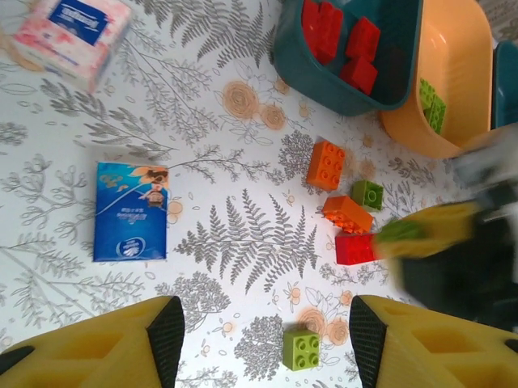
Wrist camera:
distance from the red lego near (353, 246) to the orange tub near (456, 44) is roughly 39.4 centimetres
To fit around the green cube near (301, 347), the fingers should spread 3.5 centimetres.
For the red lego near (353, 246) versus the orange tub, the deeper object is the orange tub.
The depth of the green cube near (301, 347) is 30.9 centimetres.
